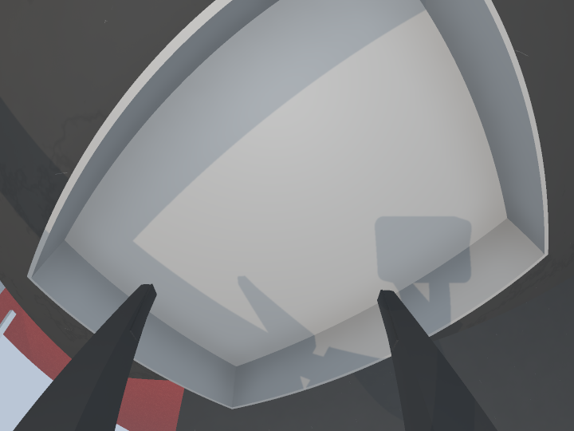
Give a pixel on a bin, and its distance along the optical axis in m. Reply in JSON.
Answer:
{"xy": [303, 190], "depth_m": 0.165}

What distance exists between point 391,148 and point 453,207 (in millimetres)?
71

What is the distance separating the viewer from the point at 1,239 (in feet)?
0.617

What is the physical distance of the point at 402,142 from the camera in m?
0.150

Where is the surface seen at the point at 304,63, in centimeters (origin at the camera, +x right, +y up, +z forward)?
(0.9, 7.9, 12.8)

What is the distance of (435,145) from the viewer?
15.0 centimetres

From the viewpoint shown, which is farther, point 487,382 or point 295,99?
point 487,382

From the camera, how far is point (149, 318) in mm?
221

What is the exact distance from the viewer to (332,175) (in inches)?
6.32

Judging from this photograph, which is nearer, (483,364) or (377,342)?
(377,342)

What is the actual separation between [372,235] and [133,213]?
0.167m

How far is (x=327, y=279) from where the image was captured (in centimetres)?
20.3

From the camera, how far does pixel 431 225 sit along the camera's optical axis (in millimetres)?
180

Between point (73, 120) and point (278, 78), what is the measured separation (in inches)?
5.47

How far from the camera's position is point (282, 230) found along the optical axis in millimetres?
180

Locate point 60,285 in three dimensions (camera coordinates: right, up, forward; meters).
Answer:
(-0.178, -0.055, 0.160)

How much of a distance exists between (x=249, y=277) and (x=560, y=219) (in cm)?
31.6
